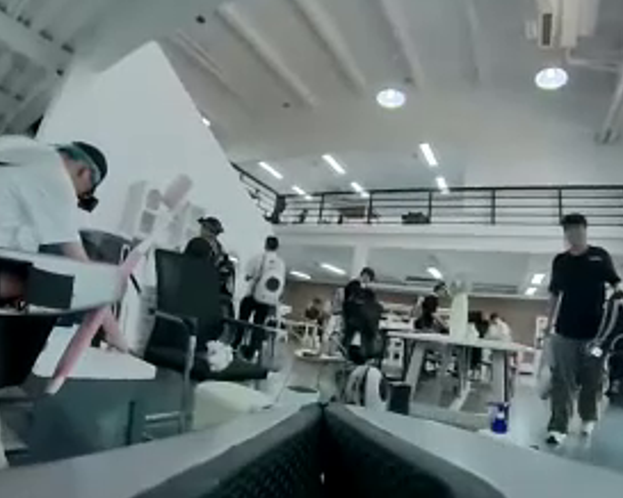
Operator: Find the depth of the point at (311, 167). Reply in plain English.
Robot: Along the camera's viewing axis, the point at (311, 167) is 7.90 m out.
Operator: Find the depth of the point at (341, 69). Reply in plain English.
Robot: Along the camera's viewing axis, the point at (341, 69) is 6.64 m out.
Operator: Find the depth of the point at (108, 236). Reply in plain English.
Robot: Along the camera's viewing axis, the point at (108, 236) is 2.24 m out.
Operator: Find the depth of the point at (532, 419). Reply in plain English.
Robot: Along the camera's viewing axis, the point at (532, 419) is 2.89 m out.
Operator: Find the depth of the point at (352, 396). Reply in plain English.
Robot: Along the camera's viewing axis, the point at (352, 396) is 2.32 m out.
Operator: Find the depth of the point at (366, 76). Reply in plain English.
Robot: Along the camera's viewing axis, the point at (366, 76) is 6.77 m out.
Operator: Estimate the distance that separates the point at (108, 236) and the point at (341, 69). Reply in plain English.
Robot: From the point at (108, 236) to the point at (341, 69) it is 6.06 m.
